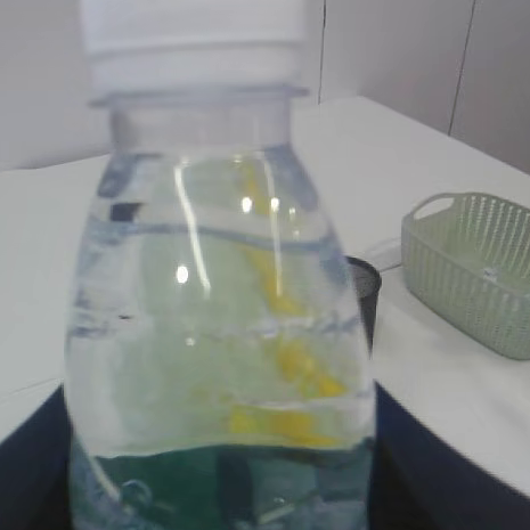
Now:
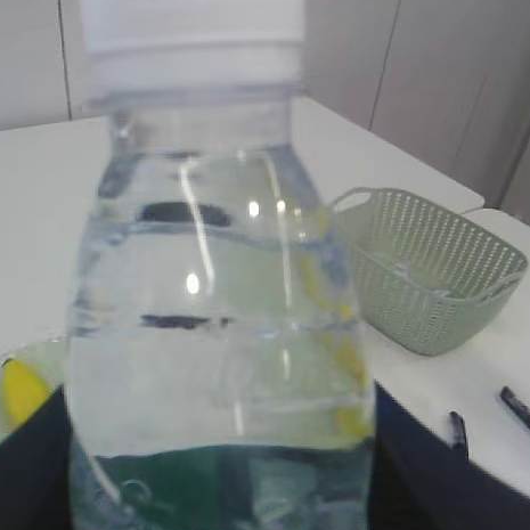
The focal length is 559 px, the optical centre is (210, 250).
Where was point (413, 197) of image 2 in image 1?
[498, 201]
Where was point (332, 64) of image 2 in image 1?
[407, 71]
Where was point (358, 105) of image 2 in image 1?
[436, 110]
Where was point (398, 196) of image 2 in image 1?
[483, 200]
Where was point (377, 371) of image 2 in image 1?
[468, 375]
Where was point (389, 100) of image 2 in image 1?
[469, 104]
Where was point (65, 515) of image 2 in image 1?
on the gripper
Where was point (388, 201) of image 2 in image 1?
[472, 205]
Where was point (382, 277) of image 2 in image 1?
[469, 281]
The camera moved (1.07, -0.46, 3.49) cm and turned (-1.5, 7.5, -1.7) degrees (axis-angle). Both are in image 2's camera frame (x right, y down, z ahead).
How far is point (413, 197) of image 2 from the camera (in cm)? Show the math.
Match in image 1: (498, 201)
Lens distortion: small
Without the rotation = (498, 201) rotated by (1.5, -7.5, 1.7) degrees = (413, 196)
Disparity in y = 196 − 197 = -1 px, too small to triangulate
Depth by eye ≈ 70.9 cm
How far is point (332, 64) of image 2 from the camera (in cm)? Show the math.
Match in image 1: (407, 71)
Lens distortion: small
Without the rotation = (407, 71) rotated by (1.5, -7.5, 1.7) degrees = (334, 66)
Disparity in x = 334 − 332 = 2 px, too small to triangulate
Depth by eye ≈ 126.5 cm
